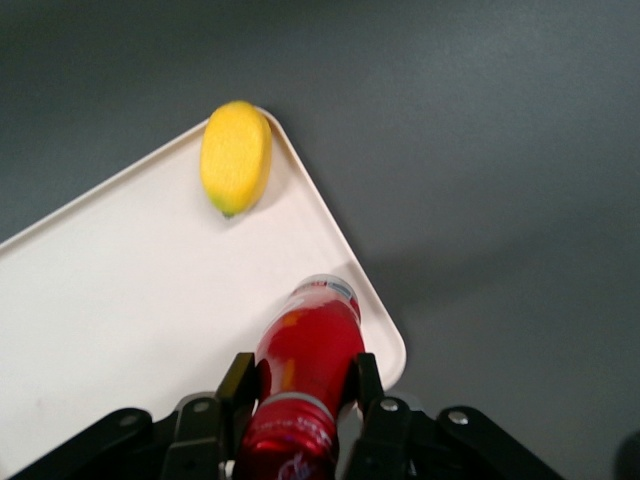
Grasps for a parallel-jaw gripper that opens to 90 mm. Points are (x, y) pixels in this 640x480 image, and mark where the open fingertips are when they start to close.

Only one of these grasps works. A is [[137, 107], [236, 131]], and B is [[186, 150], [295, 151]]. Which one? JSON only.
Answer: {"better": "B", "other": "finger_hits_object"}

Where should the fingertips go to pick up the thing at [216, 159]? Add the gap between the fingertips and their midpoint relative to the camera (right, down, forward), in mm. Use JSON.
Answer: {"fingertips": [[195, 157], [284, 169]], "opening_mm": 70, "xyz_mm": [-65, -60, 297]}

